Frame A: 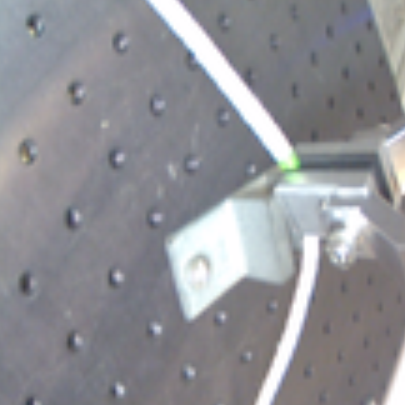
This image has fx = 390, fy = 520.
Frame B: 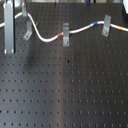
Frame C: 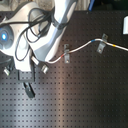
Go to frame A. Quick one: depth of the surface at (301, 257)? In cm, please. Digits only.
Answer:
21.4
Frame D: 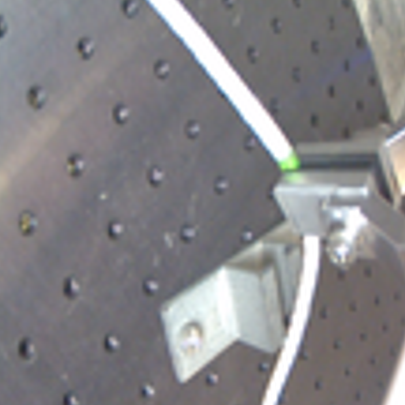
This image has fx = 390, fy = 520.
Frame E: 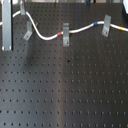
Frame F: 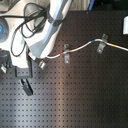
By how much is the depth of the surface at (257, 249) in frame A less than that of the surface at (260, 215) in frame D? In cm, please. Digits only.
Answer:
2.7
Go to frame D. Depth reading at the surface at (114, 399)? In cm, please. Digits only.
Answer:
14.8
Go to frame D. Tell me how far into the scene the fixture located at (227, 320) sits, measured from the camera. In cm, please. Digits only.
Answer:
17.6
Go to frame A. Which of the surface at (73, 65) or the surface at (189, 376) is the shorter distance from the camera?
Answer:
surface at (73, 65)
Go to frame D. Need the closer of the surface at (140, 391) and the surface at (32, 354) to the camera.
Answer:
surface at (32, 354)
